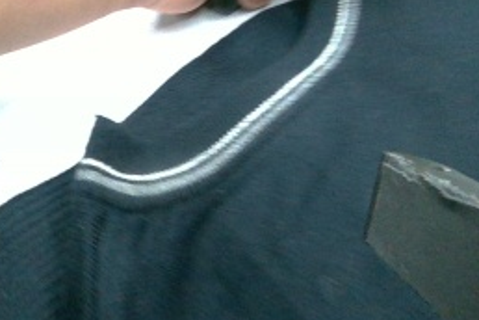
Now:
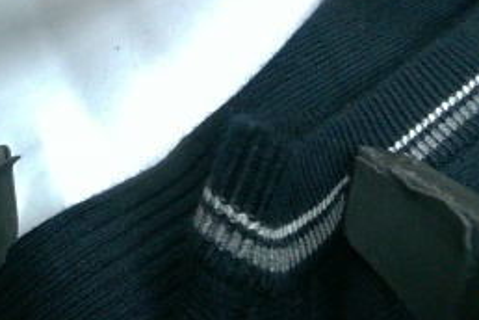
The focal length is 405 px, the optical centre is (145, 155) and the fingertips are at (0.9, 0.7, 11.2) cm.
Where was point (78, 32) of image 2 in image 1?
[36, 109]
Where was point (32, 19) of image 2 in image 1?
[8, 104]
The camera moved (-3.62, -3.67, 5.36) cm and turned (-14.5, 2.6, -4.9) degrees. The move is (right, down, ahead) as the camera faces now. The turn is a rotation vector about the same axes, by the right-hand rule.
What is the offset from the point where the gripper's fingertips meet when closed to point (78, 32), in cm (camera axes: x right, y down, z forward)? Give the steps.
Same point in image 1: (36, 109)
Lens distortion: small
With the camera's turn undone = (36, 109) rotated by (14.5, -2.6, 4.9) degrees = (17, -13)
Shift in x = 17 - 78 = -61 px
Pixels from centre = 17 - 145 = -128 px
Depth = (focal length * move right - pixels from centre * move ahead) / shift = (405 * (-3.62) - (-128) * 5.36) / (-61) = (-1466.1 - (-686.08)) / (-61) = -780.02 / (-61) = 12.8 cm
Right of the camera = (x - centre x) * depth / focal length = (78 - 145) * 12.8 / 405 = -2.1 cm
Down from the camera = (y - centre y) * depth / focal length = (32 - 155) * 12.8 / 405 = -3.9 cm
From the fingertips = (right, down, depth) - fingertips = (-2.1, -3.9, 12.8) - (0.9, 0.7, 11.2) = (-3.0, -4.6, 1.6) cm
If I closed now, would that point be between the fingertips? no
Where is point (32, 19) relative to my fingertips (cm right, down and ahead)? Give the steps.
Same point in image 1: (8, 104)
Lens distortion: small
With the camera's turn undone = (8, 104) rotated by (14.5, -2.6, 4.9) degrees = (-14, -22)
Shift in x = -14 - 32 = -46 px
Pixels from centre = -14 - 145 = -159 px
Depth = (focal length * move right - pixels from centre * move ahead) / shift = (405 * (-3.62) - (-159) * 5.36) / (-46) = (-1466.1 - (-852.24)) / (-46) = -613.86 / (-46) = 13.3 cm
Right of the camera = (x - centre x) * depth / focal length = (32 - 145) * 13.3 / 405 = -3.7 cm
Down from the camera = (y - centre y) * depth / focal length = (19 - 155) * 13.3 / 405 = -4.5 cm
From the fingertips = (right, down, depth) - fingertips = (-3.7, -4.5, 13.3) - (0.9, 0.7, 11.2) = (-4.6, -5.2, 2.1) cm
If I closed now, would that point be between the fingertips? no
